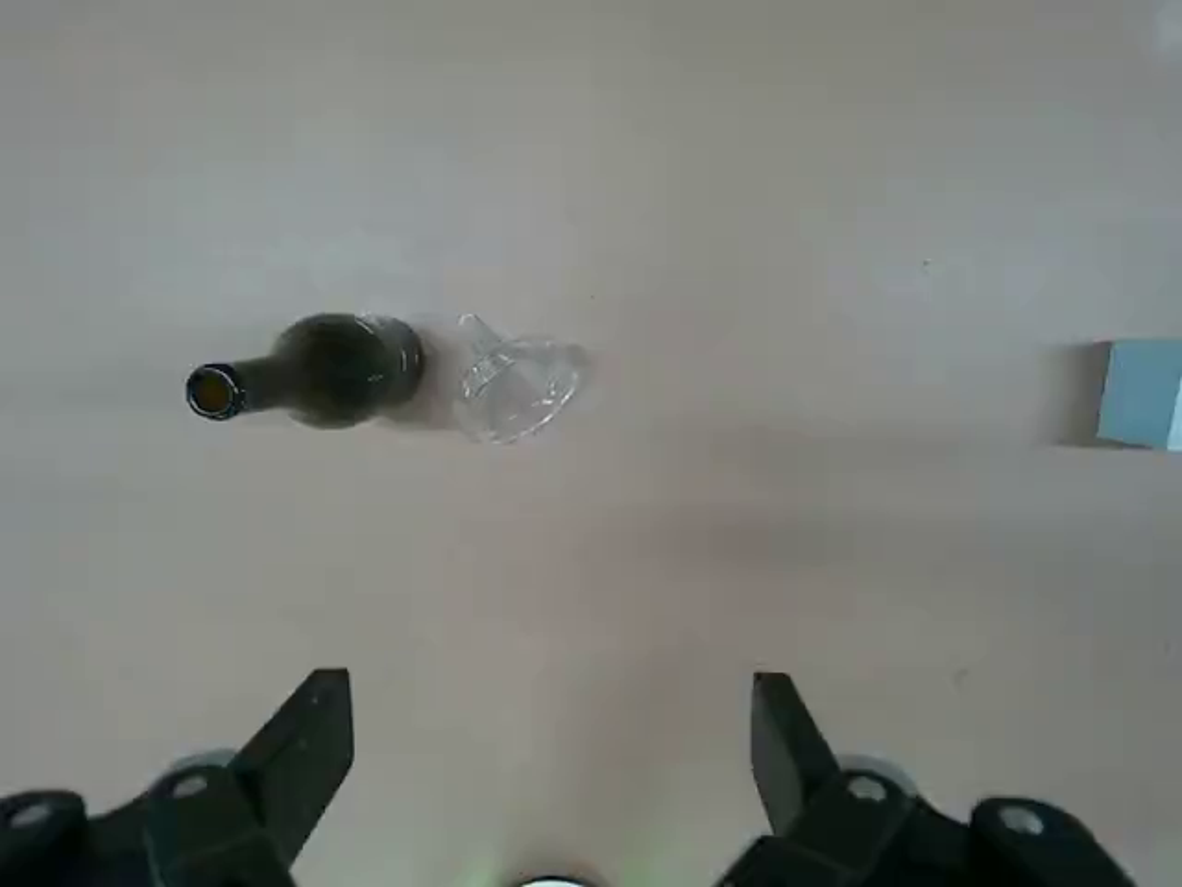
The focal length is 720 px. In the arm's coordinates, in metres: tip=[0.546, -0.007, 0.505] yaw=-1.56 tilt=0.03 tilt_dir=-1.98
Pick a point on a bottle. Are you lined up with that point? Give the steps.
Bottle: pixel (335, 370)
Going straight down, the gripper lands at: (581, 433)
Offset right in the picture ~ -0.163 m
Offset up in the picture ~ 0.062 m
Picture right, in the arm's axes = (cos(yaw), sin(yaw)) = (cos(-1.56), sin(-1.56)) = (0.011, -1.000)
Picture up, in the arm's axes = (-sin(yaw), cos(yaw)) = (1.000, 0.011)
Move = offset right * picture right + offset up * picture up = -0.163 * (0.011, -1.000) + 0.062 * (1.000, 0.011) = (0.060, 0.164) m
Goal = tip + move = (0.546, -0.007) + (0.060, 0.164) = (0.606, 0.157) m
Distance to move = sqrt(0.060**2 + 0.164**2) = 0.175 m
Lined up (within 0.02 m)? 0.175 >= 0.02, so no
